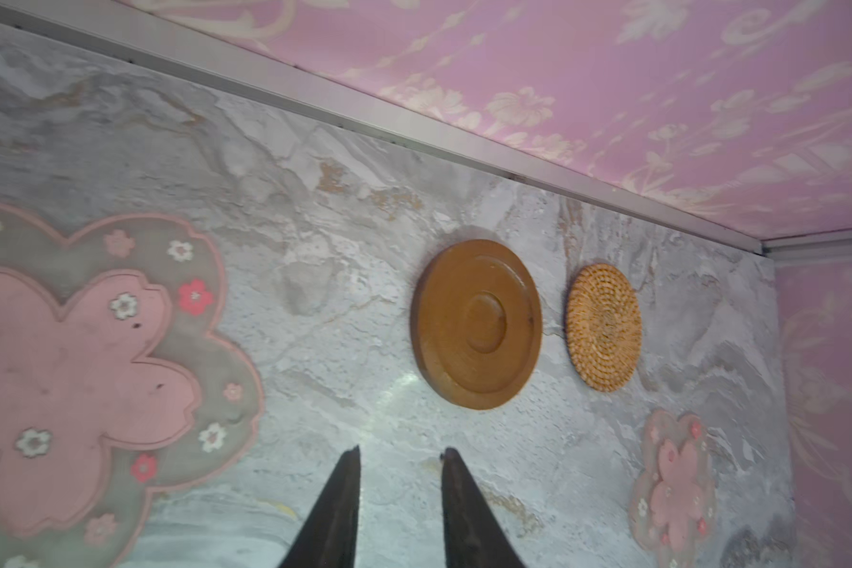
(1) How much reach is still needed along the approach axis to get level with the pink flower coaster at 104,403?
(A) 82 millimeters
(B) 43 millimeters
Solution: (B)
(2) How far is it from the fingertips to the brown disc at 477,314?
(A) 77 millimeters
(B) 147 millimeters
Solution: (B)
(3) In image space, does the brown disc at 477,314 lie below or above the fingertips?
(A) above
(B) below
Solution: (A)
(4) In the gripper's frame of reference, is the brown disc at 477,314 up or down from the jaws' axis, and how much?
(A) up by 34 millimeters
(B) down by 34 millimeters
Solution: (B)
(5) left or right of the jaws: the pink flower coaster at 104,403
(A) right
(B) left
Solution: (B)
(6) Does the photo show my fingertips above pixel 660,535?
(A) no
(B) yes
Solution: (B)
